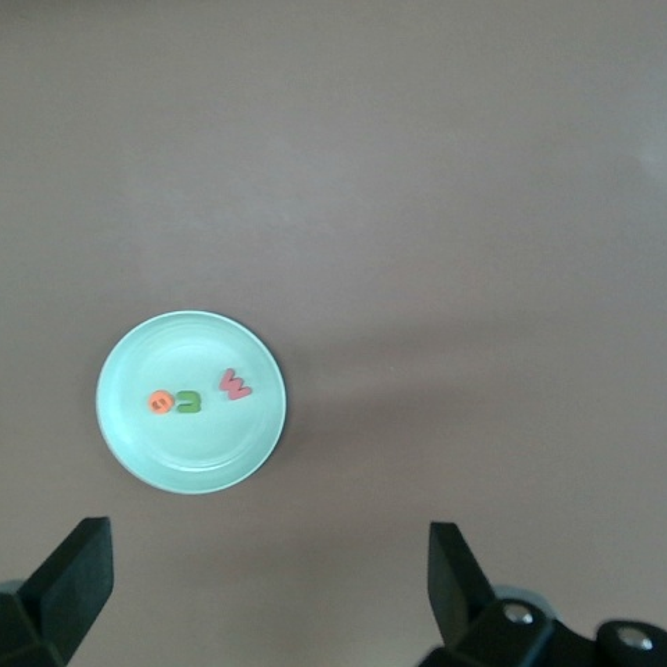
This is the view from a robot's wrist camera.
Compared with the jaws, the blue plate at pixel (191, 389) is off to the left.
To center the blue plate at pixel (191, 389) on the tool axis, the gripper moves 115 millimetres to the left and 47 millimetres down.
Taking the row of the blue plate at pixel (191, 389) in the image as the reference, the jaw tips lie below it.
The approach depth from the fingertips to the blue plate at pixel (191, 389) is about 418 millimetres.
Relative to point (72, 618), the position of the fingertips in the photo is higher.
